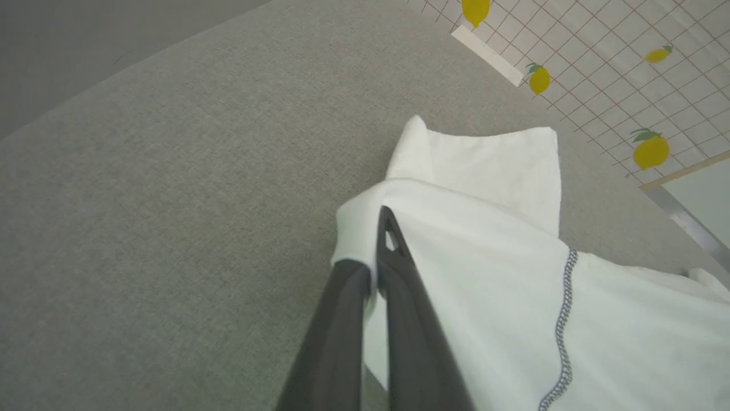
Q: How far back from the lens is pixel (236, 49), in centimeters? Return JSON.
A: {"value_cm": 23.3}
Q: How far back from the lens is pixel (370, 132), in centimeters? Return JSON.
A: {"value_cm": 22.9}
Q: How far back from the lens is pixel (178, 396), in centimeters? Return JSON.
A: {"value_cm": 13.0}
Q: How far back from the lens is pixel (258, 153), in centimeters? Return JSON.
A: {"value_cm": 19.4}
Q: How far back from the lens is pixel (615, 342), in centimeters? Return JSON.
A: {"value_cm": 20.2}
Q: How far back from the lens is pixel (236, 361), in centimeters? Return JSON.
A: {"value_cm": 14.2}
